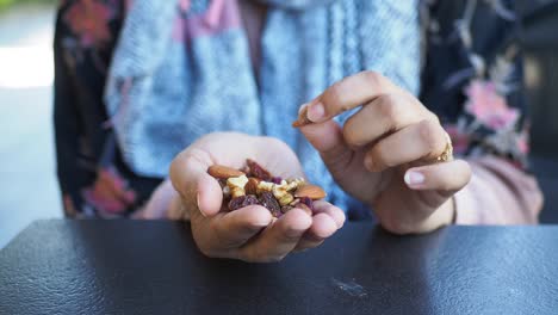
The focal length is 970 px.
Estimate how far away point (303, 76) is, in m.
0.845
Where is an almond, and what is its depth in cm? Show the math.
Location: (223, 172)
Edge pixels: (208, 170), (243, 173)
Size in the image = √((243 − 208)² + (173 − 170)²) = 35 px
Real size ≈ 2.2 cm
Depth = focal length × real size ÷ size in the image = 970 × 2.2 ÷ 35 = 61.0 cm
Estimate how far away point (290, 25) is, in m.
0.852
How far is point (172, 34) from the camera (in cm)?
85.3
